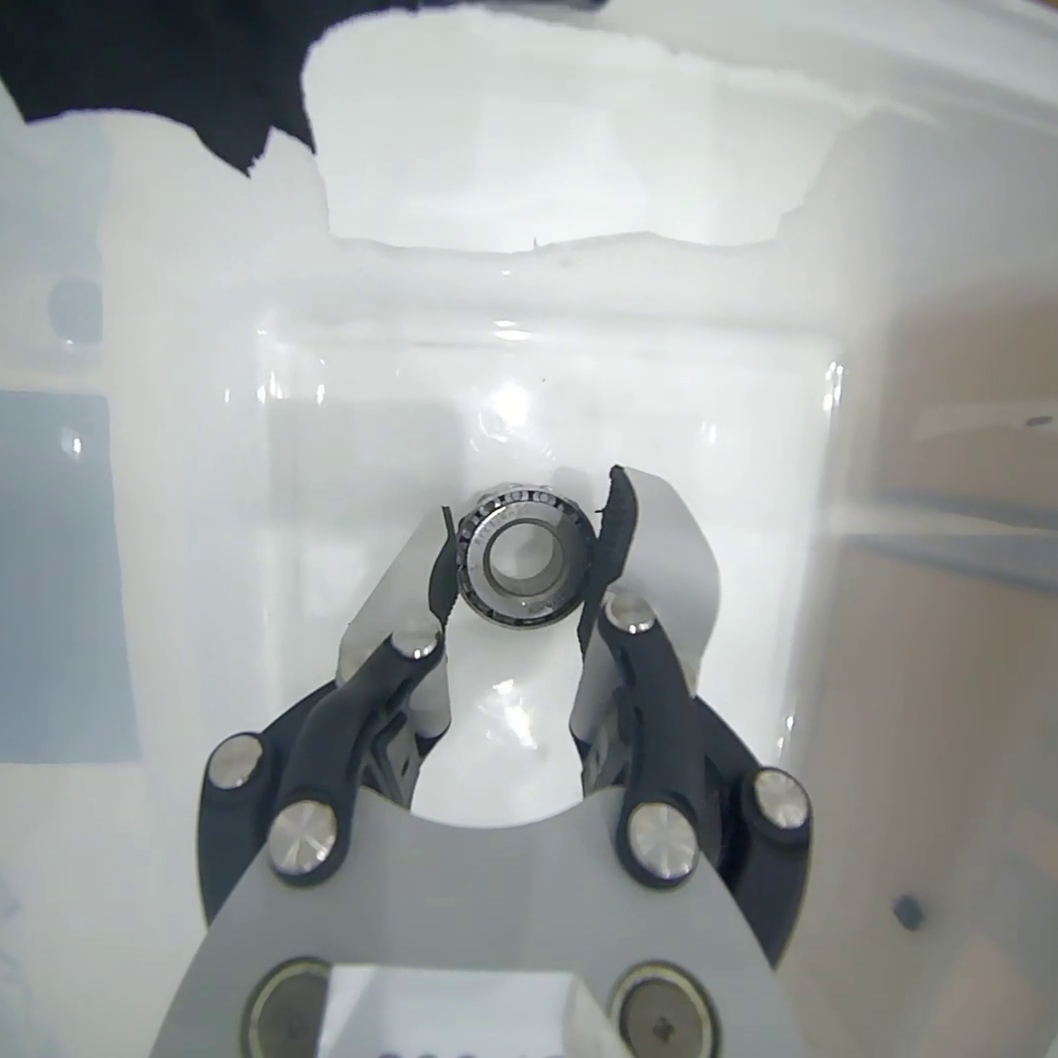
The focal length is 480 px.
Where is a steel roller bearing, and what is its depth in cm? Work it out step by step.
Pixel: (524, 564)
Endpoints: (526, 485), (526, 627)
Size in pixels = 627 − 485 = 142 px
Actual size ≈ 3.7 cm
Distance from the camera = focal length × actual size / size in pixels = 480 × 3.7 / 142 = 12.5 cm
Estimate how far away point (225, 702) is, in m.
0.143
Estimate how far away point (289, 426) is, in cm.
13.2
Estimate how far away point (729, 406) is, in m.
0.139
